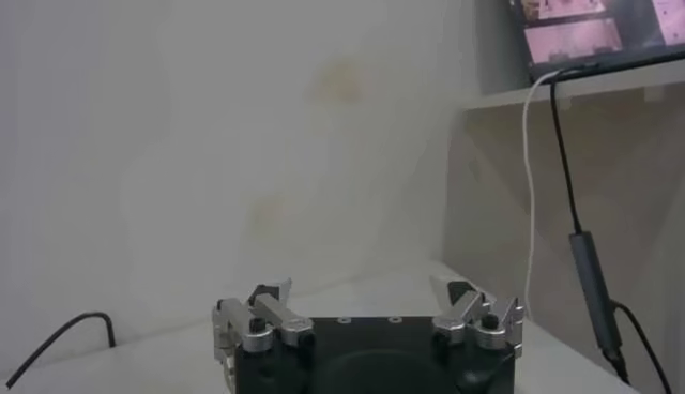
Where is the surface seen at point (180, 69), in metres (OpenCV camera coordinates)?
(-0.228, -0.186, 0.483)

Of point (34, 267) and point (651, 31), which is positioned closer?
point (34, 267)

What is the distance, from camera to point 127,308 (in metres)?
0.51

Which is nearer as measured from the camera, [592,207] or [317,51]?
[317,51]

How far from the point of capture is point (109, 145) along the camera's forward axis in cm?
47.4

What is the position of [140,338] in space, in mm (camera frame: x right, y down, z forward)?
(-306, 202, 523)

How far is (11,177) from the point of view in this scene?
45.1 cm

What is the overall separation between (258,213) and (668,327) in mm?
965

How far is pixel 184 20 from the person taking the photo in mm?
476

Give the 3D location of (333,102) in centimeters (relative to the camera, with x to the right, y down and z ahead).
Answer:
(-1.9, -15.7, 54.8)

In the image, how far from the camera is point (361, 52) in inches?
21.59

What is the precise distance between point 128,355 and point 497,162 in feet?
2.18

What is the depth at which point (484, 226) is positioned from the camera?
25.93 inches

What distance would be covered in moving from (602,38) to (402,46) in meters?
0.34

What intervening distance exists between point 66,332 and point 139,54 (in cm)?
40.1

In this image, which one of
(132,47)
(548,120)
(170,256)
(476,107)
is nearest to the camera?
(132,47)

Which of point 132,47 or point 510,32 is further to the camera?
point 510,32

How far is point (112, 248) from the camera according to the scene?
0.49 meters

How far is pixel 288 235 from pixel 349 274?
0.412ft

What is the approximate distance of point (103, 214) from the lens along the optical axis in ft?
1.59

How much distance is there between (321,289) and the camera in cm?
58.6

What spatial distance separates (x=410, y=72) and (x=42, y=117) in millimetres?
523

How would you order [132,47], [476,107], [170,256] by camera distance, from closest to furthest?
[132,47]
[170,256]
[476,107]
